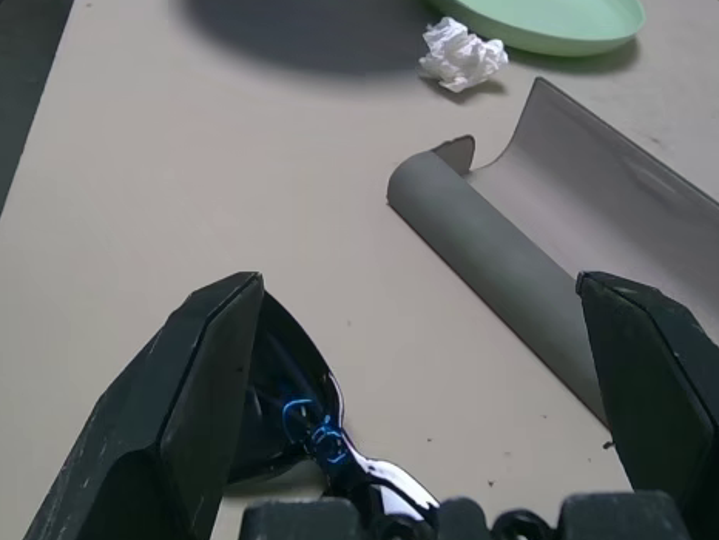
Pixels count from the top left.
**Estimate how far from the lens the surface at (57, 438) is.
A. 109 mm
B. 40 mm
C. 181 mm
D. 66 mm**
C

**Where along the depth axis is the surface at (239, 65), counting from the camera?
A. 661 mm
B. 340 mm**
B

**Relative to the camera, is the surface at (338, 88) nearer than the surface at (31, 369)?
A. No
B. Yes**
A

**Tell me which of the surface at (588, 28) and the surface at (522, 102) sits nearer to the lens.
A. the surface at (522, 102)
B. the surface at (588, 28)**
A

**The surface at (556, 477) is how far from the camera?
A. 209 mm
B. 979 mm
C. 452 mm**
A

